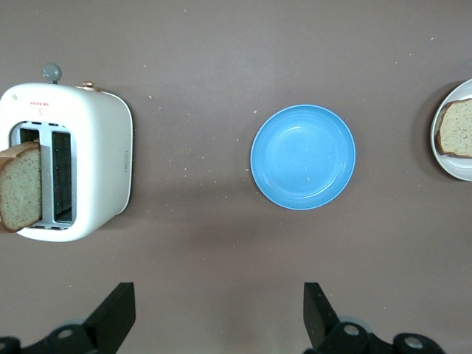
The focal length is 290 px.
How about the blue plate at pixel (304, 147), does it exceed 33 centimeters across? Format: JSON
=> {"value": false}
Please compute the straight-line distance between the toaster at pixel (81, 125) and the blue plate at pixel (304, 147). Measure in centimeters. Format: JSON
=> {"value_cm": 37.6}
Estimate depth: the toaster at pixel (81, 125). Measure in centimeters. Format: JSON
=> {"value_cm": 38.0}
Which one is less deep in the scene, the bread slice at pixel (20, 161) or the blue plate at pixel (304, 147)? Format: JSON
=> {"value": "bread slice"}
